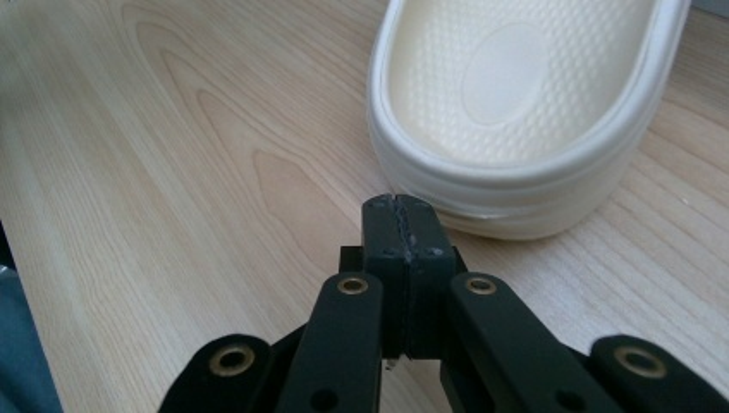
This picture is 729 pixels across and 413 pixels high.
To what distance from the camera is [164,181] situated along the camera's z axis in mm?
184

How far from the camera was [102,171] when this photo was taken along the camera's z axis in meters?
0.197

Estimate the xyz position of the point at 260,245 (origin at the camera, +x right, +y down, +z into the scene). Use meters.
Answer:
(-0.043, 0.016, 0.157)

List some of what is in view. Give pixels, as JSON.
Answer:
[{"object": "cream clog", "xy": [516, 95]}]

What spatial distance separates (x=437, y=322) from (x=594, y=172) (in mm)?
67

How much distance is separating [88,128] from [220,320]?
0.152 meters

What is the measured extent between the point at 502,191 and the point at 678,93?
8.9 cm

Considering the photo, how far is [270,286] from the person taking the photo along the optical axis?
14.9 centimetres

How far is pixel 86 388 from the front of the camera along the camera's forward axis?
0.152 metres

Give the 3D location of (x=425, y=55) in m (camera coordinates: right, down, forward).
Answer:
(0.023, -0.057, 0.142)

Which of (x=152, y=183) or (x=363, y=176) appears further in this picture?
(x=152, y=183)

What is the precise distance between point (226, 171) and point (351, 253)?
0.107 metres

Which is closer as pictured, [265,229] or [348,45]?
[265,229]

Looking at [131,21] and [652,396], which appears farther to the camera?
[131,21]

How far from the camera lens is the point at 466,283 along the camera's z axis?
0.075m

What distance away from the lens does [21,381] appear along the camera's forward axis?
6.49 inches

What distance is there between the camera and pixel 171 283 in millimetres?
160

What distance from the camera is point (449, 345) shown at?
7.7 cm
